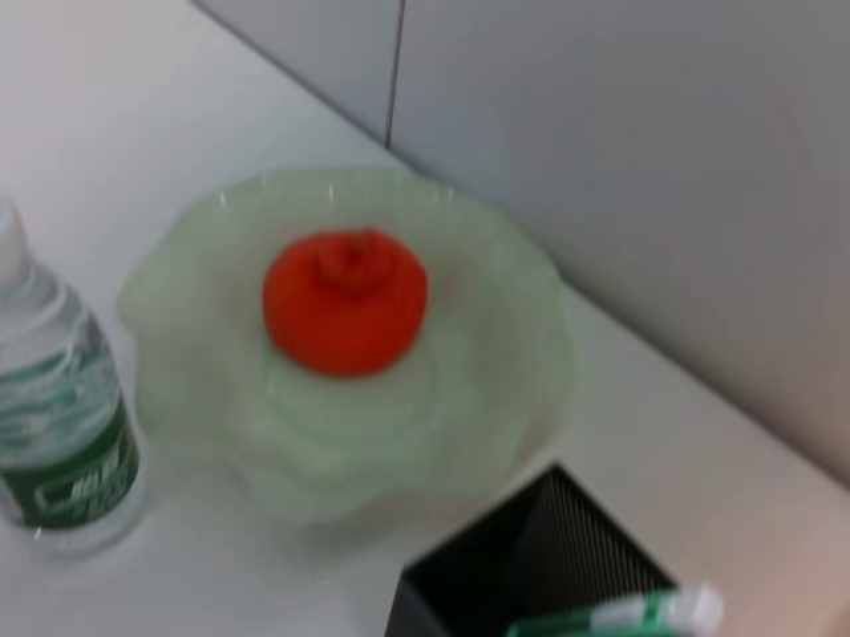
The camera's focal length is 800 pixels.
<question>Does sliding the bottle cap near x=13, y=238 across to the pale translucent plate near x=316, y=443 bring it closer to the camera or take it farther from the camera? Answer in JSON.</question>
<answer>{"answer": "farther"}</answer>
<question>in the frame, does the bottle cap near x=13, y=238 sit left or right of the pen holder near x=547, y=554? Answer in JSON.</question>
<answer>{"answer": "left"}</answer>
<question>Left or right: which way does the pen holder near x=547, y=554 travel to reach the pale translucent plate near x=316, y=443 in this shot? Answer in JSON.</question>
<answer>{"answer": "left"}</answer>
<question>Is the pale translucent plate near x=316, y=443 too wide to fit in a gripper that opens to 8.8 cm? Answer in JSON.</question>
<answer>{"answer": true}</answer>
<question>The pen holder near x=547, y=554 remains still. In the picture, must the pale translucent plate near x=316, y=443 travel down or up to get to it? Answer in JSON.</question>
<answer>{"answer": "down"}</answer>
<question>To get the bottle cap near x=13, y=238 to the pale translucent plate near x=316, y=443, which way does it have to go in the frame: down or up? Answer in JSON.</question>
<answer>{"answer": "down"}</answer>
